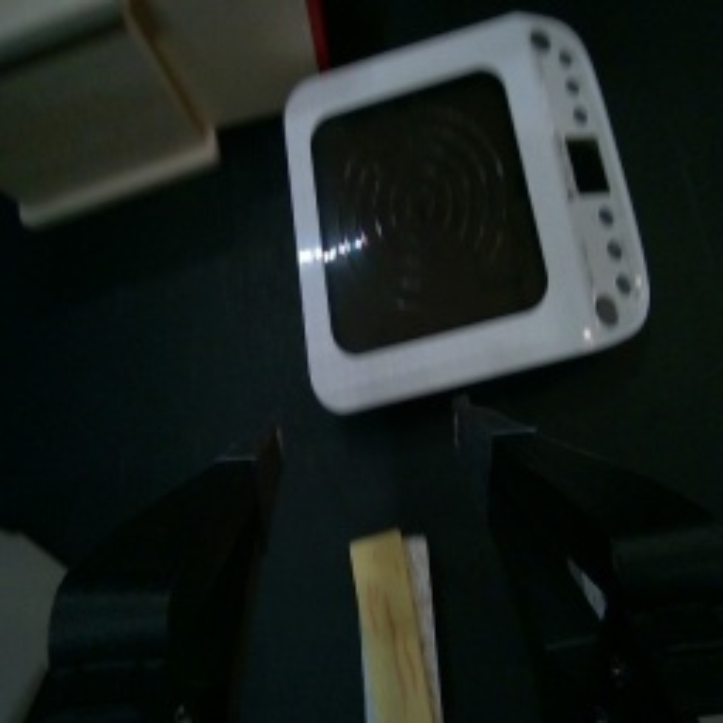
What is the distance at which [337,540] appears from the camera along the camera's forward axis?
237 millimetres

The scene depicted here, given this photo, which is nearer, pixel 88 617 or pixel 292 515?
pixel 88 617

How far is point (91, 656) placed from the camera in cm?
6.8

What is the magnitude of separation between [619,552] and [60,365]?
31.4 cm

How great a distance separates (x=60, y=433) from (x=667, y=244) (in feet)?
1.185

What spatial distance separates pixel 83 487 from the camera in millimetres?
264

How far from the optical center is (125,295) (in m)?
0.280

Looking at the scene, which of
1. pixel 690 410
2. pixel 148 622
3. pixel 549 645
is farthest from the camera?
pixel 690 410

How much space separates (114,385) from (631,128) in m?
0.324

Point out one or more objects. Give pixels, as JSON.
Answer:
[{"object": "egg sushi", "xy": [396, 625]}]

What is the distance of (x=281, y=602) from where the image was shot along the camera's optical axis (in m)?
0.237

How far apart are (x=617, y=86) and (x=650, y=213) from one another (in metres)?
0.061

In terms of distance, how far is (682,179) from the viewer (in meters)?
0.237

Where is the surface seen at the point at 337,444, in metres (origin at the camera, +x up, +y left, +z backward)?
(-0.033, 0.014, -0.245)

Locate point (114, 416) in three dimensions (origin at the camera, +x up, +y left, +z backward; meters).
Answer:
(-0.024, 0.152, -0.268)

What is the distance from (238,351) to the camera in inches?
10.33

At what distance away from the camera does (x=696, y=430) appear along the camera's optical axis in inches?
8.57

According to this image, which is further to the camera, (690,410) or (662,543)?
(690,410)
